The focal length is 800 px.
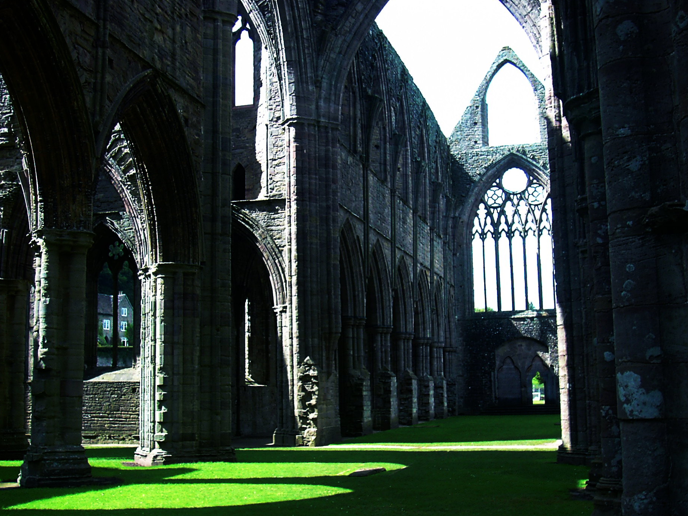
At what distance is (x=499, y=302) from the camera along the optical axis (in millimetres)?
33323

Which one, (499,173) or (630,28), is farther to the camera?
(499,173)

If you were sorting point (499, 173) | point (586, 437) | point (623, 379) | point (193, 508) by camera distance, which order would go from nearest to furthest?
point (623, 379) → point (193, 508) → point (586, 437) → point (499, 173)

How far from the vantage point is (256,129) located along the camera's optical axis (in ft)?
62.0

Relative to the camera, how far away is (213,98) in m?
12.7

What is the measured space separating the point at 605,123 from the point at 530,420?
24.2 meters

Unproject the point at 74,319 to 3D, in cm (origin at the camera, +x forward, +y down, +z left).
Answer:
(933, 72, 317)

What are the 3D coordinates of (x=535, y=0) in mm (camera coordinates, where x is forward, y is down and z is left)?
(14993, -4786, -3574)

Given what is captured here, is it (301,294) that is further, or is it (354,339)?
(354,339)

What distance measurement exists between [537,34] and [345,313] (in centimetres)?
834

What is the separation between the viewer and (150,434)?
1150 centimetres

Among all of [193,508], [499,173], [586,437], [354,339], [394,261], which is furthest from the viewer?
[499,173]

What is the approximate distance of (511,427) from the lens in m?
21.9

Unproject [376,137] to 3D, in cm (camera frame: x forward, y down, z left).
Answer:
(2370, -358, -95)

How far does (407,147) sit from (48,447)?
1957cm

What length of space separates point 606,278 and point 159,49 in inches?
316

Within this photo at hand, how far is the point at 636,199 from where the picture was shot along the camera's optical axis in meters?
3.63

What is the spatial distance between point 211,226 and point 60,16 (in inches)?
162

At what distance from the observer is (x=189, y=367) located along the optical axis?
11593 millimetres

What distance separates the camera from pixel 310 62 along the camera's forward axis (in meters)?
17.8

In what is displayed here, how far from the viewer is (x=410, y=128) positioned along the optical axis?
89.0ft

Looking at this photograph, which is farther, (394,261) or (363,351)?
(394,261)

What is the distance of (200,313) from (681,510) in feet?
30.5
